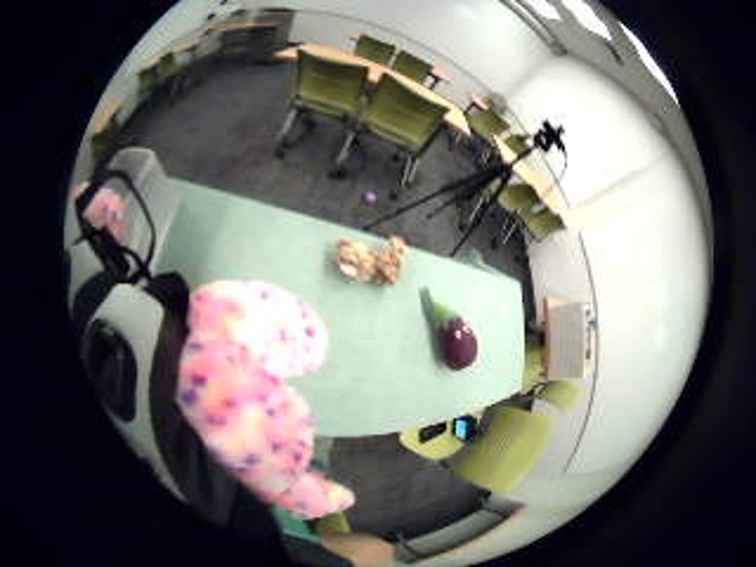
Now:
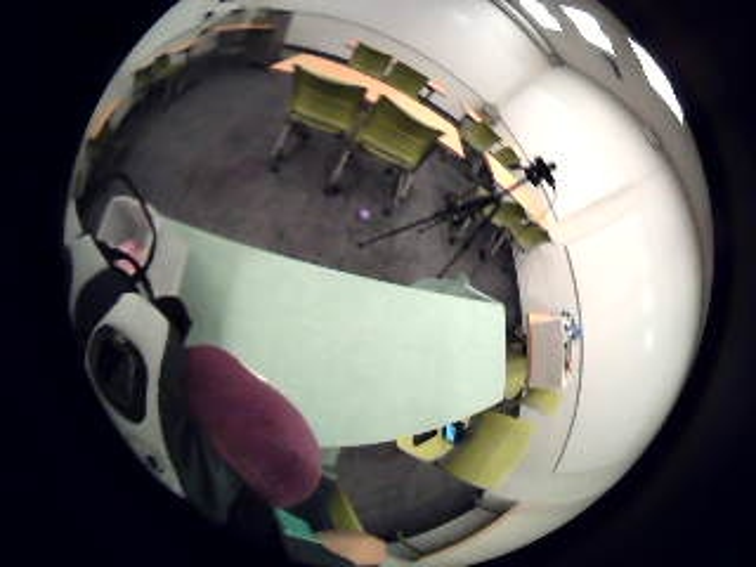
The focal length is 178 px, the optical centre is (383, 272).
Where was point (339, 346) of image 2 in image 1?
[334, 307]
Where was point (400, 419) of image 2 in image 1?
[407, 404]
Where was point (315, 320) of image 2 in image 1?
[308, 275]
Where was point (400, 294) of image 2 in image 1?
[409, 258]
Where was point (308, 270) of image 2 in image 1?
[303, 222]
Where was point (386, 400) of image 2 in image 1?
[390, 379]
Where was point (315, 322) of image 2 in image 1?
[308, 278]
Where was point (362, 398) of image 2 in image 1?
[361, 374]
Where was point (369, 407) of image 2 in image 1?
[370, 387]
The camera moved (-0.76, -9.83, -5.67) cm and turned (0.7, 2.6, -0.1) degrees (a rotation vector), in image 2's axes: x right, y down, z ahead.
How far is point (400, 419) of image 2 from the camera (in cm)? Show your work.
In image 1: (407, 404)
Lens distortion: too large to triangulate
Estimated depth ~ 38.9 cm
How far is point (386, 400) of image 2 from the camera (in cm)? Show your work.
In image 1: (390, 379)
Lens distortion: too large to triangulate
Estimated depth ~ 39.2 cm
